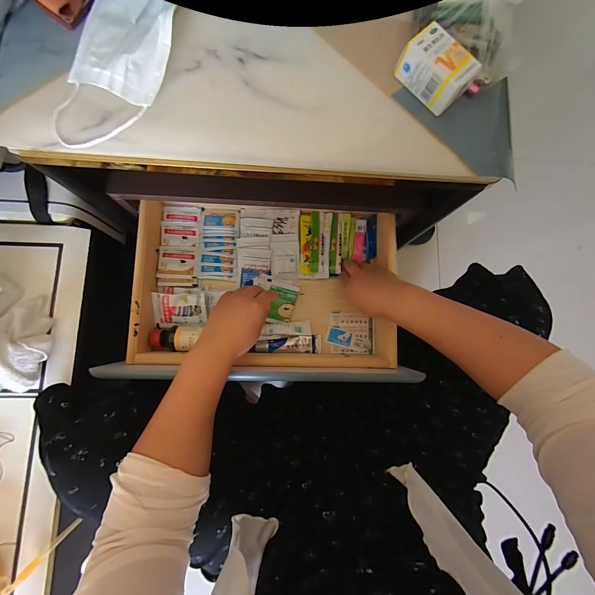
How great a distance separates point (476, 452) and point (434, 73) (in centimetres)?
48.3

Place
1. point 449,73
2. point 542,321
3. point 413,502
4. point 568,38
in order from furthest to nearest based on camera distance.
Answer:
point 568,38 → point 542,321 → point 413,502 → point 449,73

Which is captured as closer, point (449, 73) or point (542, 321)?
point (449, 73)

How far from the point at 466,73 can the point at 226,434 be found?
0.529 m

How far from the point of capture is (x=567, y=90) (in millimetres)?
1382

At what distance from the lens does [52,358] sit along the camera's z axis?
37.6cm

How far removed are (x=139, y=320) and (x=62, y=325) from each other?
91mm

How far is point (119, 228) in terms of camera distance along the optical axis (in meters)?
0.507

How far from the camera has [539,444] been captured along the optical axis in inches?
10.03

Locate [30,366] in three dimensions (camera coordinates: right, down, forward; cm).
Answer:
(-32.4, 8.4, 33.9)

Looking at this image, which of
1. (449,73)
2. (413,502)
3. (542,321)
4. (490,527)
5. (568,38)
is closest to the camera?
(449,73)

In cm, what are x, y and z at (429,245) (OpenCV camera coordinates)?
(41.7, -16.3, 87.7)

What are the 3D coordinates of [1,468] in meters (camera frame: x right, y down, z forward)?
(-0.374, 0.215, 0.352)

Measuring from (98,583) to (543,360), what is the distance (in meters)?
0.444

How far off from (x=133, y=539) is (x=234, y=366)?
8.23 inches

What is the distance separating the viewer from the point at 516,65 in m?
1.580

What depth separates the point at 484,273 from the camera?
17.56 inches

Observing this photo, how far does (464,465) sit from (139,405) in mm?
468

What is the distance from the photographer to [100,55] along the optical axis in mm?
262

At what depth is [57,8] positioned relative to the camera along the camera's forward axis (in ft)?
0.858

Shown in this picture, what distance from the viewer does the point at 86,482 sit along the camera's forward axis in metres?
0.306

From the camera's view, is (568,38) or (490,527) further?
(568,38)

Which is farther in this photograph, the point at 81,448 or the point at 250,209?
the point at 250,209
